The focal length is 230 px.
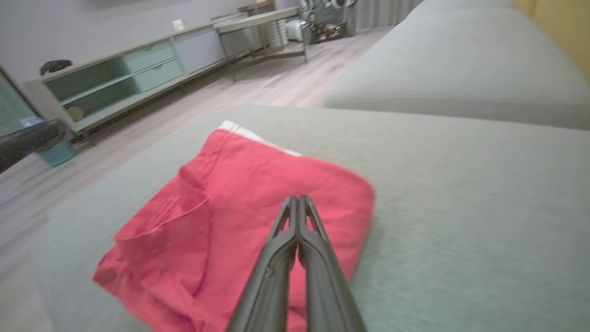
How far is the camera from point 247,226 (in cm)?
16.6

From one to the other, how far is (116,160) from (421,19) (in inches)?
70.76

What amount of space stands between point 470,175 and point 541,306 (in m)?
0.122

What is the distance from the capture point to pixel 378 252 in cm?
17.7

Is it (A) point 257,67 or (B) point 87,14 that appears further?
(A) point 257,67

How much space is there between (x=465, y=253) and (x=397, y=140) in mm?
165

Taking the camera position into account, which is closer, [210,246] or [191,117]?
[210,246]

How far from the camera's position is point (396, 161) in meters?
0.254

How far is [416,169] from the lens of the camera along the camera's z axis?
0.774 feet

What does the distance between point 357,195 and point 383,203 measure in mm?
52

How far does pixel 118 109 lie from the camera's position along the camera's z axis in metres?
1.712

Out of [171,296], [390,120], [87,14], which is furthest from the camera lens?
[87,14]

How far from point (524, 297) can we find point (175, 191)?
249 mm

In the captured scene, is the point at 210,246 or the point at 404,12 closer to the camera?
the point at 210,246

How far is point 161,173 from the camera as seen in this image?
13.97 inches

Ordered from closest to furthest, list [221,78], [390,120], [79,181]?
[390,120], [79,181], [221,78]

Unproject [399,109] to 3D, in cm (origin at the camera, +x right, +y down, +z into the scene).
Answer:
(23.0, -16.6, 50.0)

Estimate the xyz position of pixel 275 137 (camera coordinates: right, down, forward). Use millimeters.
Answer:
(-32, -75, 360)

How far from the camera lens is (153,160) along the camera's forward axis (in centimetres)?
40.8

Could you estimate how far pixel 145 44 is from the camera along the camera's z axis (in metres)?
1.747

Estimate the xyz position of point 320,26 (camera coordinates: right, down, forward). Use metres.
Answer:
(0.318, -2.013, 2.860)

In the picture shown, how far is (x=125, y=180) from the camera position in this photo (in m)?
0.375

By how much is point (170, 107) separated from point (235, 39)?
110.6 centimetres
